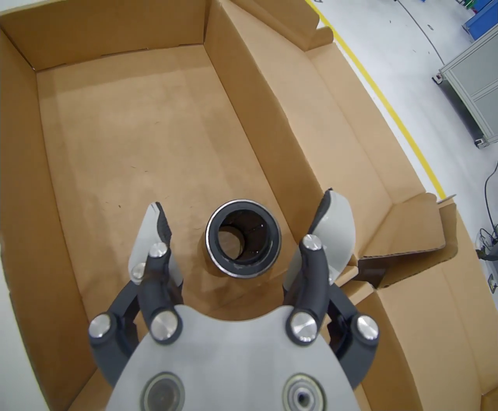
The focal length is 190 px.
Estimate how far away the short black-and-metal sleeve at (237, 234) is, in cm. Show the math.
Actual span ≈ 5.2 cm
Edge pixels: (214, 211), (270, 267)
Apparent span = sqrt((270 - 214)^2 + (267 - 211)^2) = 79 px
Depth = focal length * actual span / apparent span = 190 * 5.2 / 79 = 12.5 cm
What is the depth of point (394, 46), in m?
1.751
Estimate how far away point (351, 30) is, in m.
1.558
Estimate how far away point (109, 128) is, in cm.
18.8
